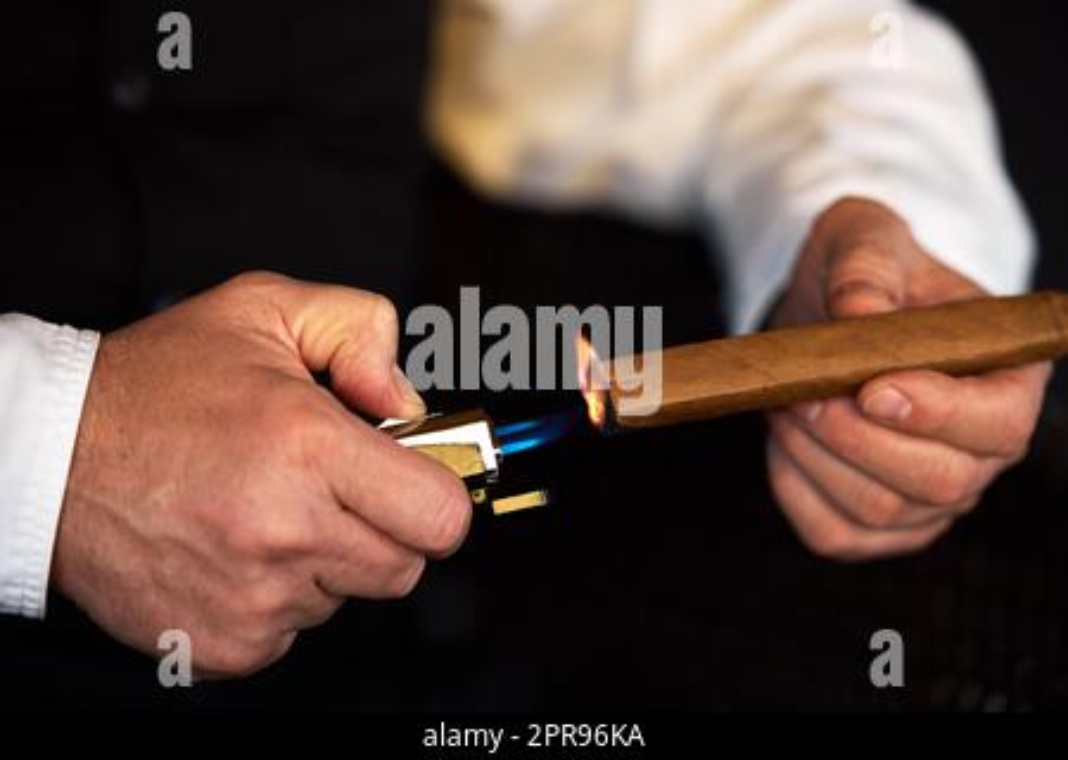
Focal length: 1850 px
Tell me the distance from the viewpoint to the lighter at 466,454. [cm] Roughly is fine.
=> approx. 49 cm
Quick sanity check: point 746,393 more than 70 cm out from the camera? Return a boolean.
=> false
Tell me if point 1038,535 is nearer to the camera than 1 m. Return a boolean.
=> true
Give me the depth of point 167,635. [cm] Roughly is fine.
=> approx. 50 cm
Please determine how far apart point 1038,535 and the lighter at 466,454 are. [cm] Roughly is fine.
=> approx. 26 cm
